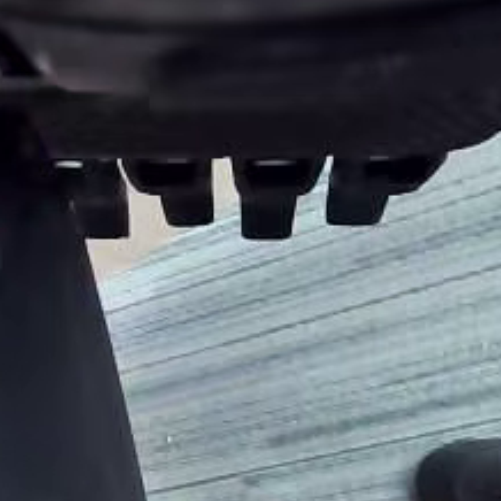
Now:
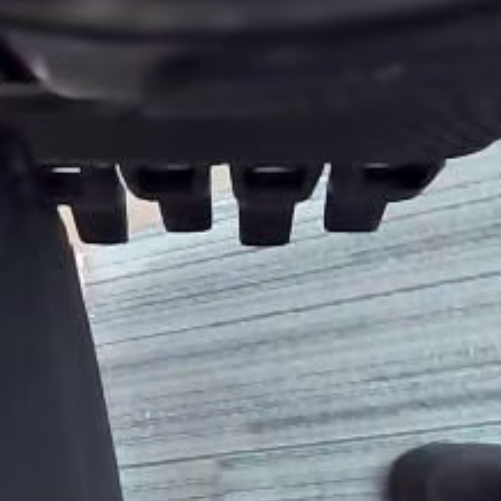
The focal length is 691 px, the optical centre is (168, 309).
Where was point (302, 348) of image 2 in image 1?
[315, 358]
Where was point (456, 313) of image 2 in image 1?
[465, 309]
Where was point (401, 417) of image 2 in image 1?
[420, 418]
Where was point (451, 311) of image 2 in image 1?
[460, 308]
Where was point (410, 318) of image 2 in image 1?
[420, 318]
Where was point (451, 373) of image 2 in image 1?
[467, 370]
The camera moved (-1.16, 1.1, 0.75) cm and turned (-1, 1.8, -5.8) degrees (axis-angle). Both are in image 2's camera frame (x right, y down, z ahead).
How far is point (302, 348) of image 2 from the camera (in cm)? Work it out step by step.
Match in image 1: (315, 358)
Lens distortion: small
Corrected for the turn = (315, 358) rotated by (1, -1.8, 5.8) degrees = (287, 359)
Shift in x = 287 − 302 = -15 px
Pixels from centre = 287 − 168 = 119 px
Depth = (focal length × move right − pixels from centre × move ahead) / shift = (691 × (-1.16) − 119 × 0.75) / (-15) = (-801.56 − 89.25) / (-15) = -890.81 / (-15) = 59.4 cm
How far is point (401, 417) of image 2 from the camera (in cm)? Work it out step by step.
Match in image 1: (420, 418)
Lens distortion: small
Corrected for the turn = (420, 418) rotated by (1, -1.8, 5.8) degrees = (384, 428)
Shift in x = 384 − 401 = -17 px
Pixels from centre = 384 − 168 = 216 px
Depth = (focal length × move right − pixels from centre × move ahead) / shift = (691 × (-1.16) − 216 × 0.75) / (-17) = (-801.56 − 162) / (-17) = -963.56 / (-17) = 56.7 cm
